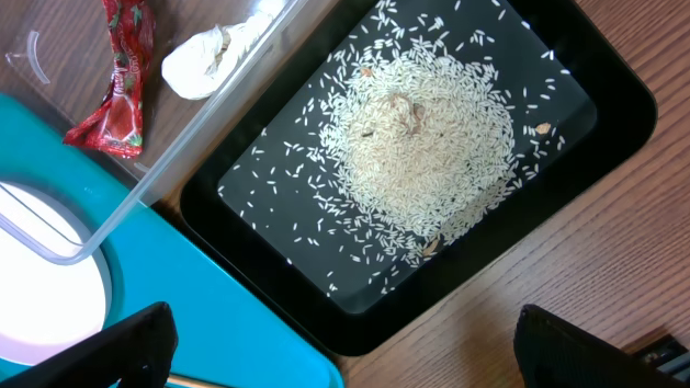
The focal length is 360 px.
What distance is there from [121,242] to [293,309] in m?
0.17

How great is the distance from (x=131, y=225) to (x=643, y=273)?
1.385 ft

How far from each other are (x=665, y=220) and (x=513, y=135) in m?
0.13

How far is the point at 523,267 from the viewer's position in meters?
0.28

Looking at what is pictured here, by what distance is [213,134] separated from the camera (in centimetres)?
27.4

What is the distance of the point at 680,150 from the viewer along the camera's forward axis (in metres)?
0.24

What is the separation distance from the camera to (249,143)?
0.28 meters

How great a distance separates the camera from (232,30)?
234 mm

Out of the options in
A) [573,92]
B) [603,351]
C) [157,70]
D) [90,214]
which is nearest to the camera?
[603,351]

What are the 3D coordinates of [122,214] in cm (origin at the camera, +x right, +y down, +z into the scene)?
(-12.5, 1.1, 19.8)

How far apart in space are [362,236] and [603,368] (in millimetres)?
227

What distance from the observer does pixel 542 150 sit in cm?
25.4

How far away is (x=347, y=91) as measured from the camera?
0.841ft

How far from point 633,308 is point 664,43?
200 millimetres

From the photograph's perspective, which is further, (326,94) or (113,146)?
(113,146)

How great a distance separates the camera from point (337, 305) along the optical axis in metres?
0.31

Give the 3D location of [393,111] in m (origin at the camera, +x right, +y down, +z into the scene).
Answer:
(0.034, -0.059, 0.252)

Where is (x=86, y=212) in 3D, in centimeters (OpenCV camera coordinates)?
(-22.8, 1.6, 30.9)

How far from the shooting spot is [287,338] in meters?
0.33

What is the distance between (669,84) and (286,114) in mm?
259

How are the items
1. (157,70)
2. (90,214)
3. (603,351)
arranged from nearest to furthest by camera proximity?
(603,351), (157,70), (90,214)

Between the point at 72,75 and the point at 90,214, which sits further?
the point at 90,214

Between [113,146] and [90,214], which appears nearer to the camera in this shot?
[113,146]
